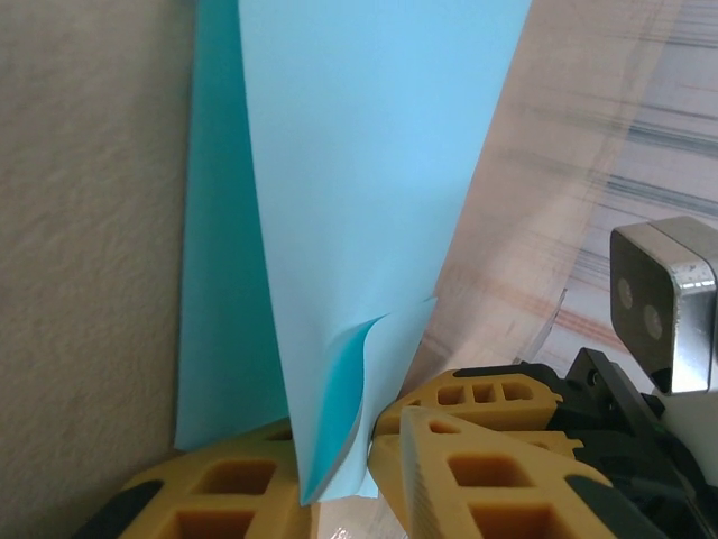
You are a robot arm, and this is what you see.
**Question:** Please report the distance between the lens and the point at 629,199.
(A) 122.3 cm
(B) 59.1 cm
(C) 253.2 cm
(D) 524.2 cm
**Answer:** B

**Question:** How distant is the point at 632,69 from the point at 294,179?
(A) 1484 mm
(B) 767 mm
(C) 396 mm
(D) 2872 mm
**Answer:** C

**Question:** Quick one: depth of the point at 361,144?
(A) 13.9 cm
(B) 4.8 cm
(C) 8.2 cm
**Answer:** C

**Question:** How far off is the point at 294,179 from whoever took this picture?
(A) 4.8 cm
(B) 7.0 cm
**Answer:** B

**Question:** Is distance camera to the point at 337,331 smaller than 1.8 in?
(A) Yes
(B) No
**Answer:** B

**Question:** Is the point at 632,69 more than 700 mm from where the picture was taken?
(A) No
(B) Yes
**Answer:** A

